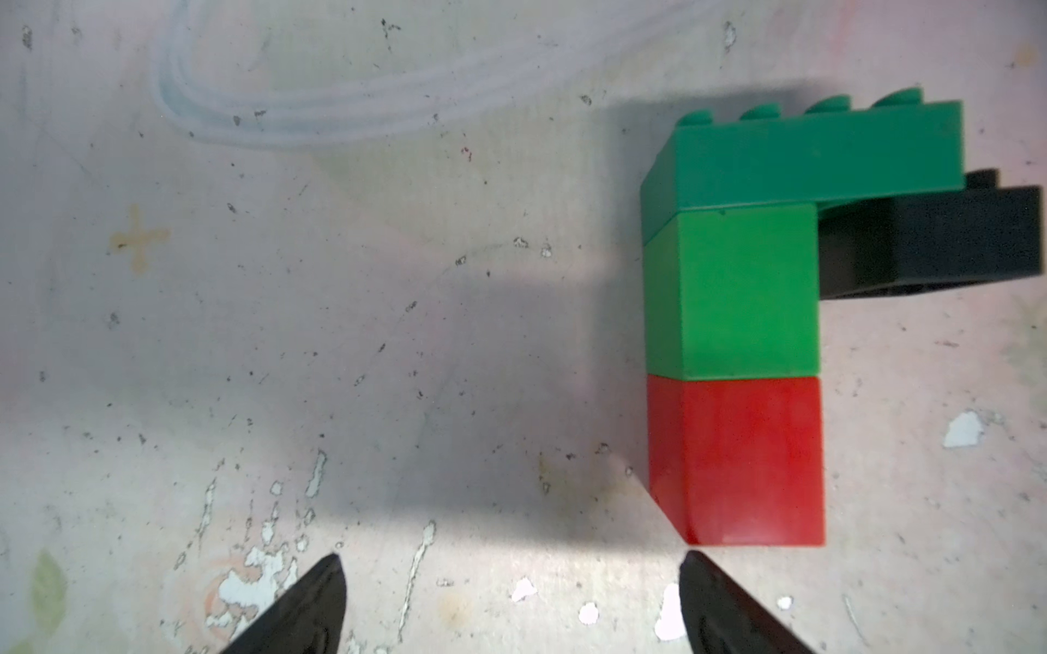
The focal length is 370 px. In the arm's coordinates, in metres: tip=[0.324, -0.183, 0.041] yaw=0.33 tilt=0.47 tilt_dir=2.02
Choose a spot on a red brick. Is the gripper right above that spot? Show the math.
Red brick: pixel (737, 459)
Where the gripper would land: (517, 508)
Error right in the picture: about 0.055 m
Error up in the picture: about 0.025 m
Picture right, in the arm's axes = (cos(yaw), sin(yaw)) = (cos(0.33), sin(0.33)) = (0.946, 0.324)
Picture up, in the arm's axes = (-sin(yaw), cos(yaw)) = (-0.324, 0.946)
Move = error right * picture right + error up * picture up = 0.055 * (0.946, 0.324) + 0.025 * (-0.324, 0.946) = (0.044, 0.041) m
Target = tip + move = (0.324, -0.183) + (0.044, 0.041) = (0.368, -0.142) m
Distance to move = sqrt(0.044^2 + 0.041^2) = 0.060 m
Lined up (within 0.02 m)? 0.060 >= 0.02, so no
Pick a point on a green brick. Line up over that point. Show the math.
Green brick: pixel (734, 289)
Where the gripper would land: (517, 508)
Error right in the picture: about 0.054 m
Error up in the picture: about 0.064 m
Picture right, in the arm's axes = (cos(yaw), sin(yaw)) = (cos(0.33), sin(0.33)) = (0.946, 0.324)
Picture up, in the arm's axes = (-sin(yaw), cos(yaw)) = (-0.324, 0.946)
Move = error right * picture right + error up * picture up = 0.054 * (0.946, 0.324) + 0.064 * (-0.324, 0.946) = (0.030, 0.078) m
Target = tip + move = (0.324, -0.183) + (0.030, 0.078) = (0.354, -0.105) m
Distance to move = sqrt(0.030^2 + 0.078^2) = 0.084 m
Lined up before the move (within 0.02 m)? 0.084 >= 0.02, so no
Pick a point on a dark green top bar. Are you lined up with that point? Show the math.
Dark green top bar: pixel (810, 157)
Where the gripper would land: (517, 508)
Error right in the picture: about 0.071 m
Error up in the picture: about 0.093 m
Picture right, in the arm's axes = (cos(yaw), sin(yaw)) = (cos(0.33), sin(0.33)) = (0.946, 0.324)
Picture up, in the arm's axes = (-sin(yaw), cos(yaw)) = (-0.324, 0.946)
Move = error right * picture right + error up * picture up = 0.071 * (0.946, 0.324) + 0.093 * (-0.324, 0.946) = (0.037, 0.111) m
Target = tip + move = (0.324, -0.183) + (0.037, 0.111) = (0.361, -0.072) m
Distance to move = sqrt(0.037^2 + 0.111^2) = 0.117 m
Lined up (within 0.02 m)? 0.117 >= 0.02, so no
